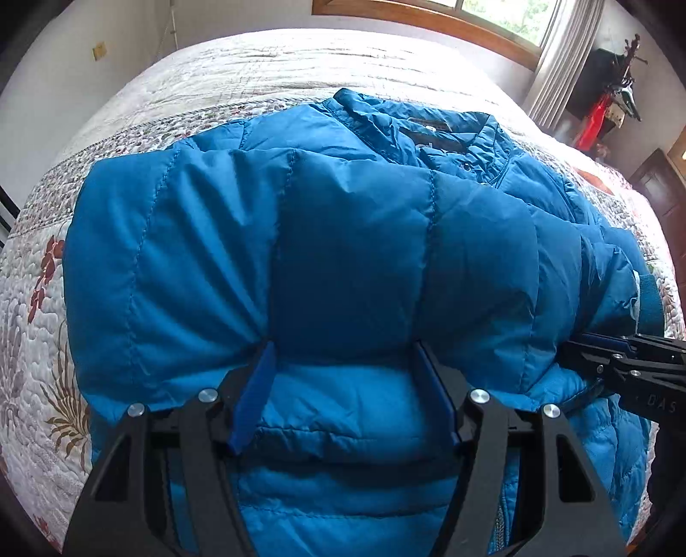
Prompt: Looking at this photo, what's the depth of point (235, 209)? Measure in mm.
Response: roughly 108 mm

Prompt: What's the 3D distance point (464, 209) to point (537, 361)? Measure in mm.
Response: roughly 88 mm

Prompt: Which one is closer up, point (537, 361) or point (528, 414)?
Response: point (528, 414)

